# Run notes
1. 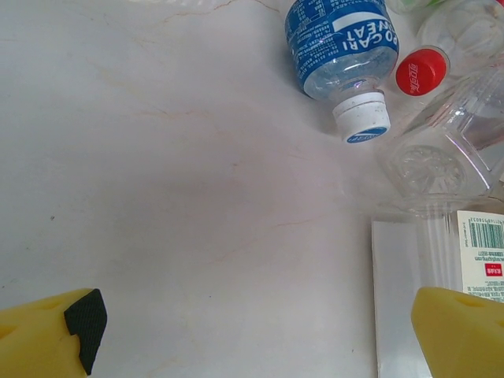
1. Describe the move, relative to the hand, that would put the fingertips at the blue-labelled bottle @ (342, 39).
right by 5.0 centimeters, up by 7.2 centimeters, forward by 13.1 centimeters
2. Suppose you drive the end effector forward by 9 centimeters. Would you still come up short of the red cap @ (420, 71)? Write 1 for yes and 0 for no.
1
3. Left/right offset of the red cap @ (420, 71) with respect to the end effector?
right by 11.5 centimeters
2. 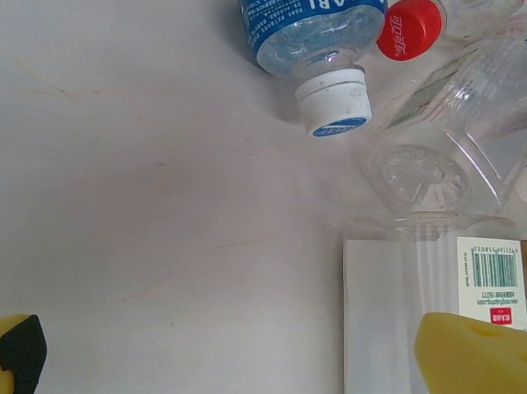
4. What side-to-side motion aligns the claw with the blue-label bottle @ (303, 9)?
right by 3.2 centimeters
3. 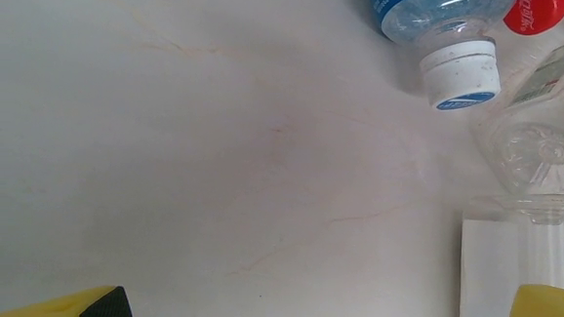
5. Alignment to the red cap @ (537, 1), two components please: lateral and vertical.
right by 10.9 centimeters, up by 6.2 centimeters
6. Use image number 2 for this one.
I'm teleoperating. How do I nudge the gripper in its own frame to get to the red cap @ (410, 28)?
right by 9.4 centimeters, up by 6.6 centimeters, forward by 14.1 centimeters
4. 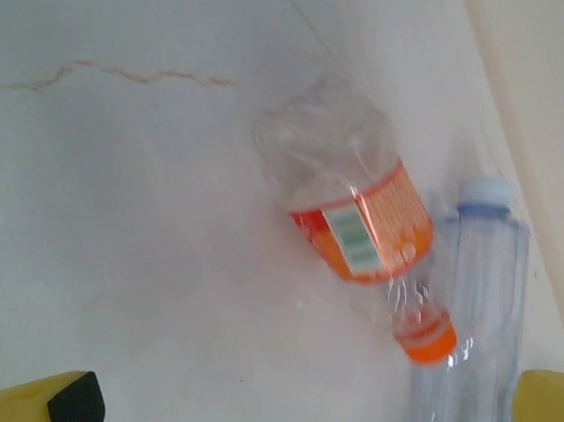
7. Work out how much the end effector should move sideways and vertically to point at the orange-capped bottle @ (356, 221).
right by 2.1 centimeters, up by 0.5 centimeters
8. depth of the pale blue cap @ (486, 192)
about 25.4 centimeters
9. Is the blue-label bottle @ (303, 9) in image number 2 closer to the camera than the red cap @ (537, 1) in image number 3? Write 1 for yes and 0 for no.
1
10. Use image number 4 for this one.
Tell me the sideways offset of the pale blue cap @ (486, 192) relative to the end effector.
right by 11.3 centimeters
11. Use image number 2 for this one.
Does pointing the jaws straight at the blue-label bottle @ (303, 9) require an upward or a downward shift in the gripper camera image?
up
